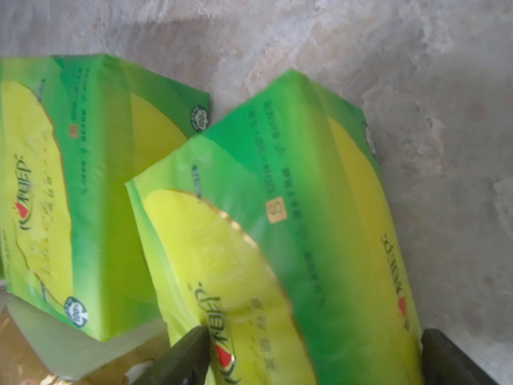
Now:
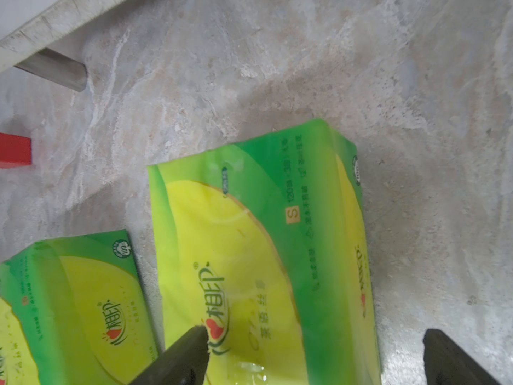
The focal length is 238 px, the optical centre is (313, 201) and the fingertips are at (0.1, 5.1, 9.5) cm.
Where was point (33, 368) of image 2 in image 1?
[66, 220]
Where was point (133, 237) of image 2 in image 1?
[214, 111]
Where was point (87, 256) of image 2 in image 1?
[161, 110]
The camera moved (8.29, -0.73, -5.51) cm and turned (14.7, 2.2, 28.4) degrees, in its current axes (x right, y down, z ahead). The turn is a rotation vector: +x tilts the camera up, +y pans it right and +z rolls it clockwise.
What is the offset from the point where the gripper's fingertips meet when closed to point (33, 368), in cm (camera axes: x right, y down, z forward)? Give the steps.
Same point in image 1: (66, 220)
Lens distortion: small, but non-square pixels can throw off triangulation
Depth by eye ≈ 15.7 cm
Right of the camera ≈ -18.6 cm
Down from the camera ≈ 10.2 cm
From the fingertips = (right, down, depth) - fingertips = (-18.6, 10.2, 15.7) - (0.1, 5.1, 9.5) = (-18.7, 5.1, 6.2) cm
Would the fingertips close on that exact spot? no
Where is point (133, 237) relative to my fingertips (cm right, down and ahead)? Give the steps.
Same point in image 1: (214, 111)
Lens distortion: small
Without the rotation = (214, 111) rotated by (-14.7, -2.2, -28.4) degrees = (191, 230)
Disparity in x = 191 - 133 = 58 px
Pixels from centre = 191 - 313 = -122 px
Depth = (focal length * move right - pixels from centre * move ahead) / disparity = (238 * 8.29 - (-122) * (-5.51)) / 58 = (1973.02 - 672.22) / 58 = 1300.8 / 58 = 22.4 cm
Right of the camera ≈ -17.0 cm
Down from the camera ≈ 3.1 cm
From the fingertips = (right, down, depth) - fingertips = (-17.0, 3.1, 22.4) - (0.1, 5.1, 9.5) = (-17.1, -2.0, 12.9) cm
Would the fingertips close on that exact spot? no
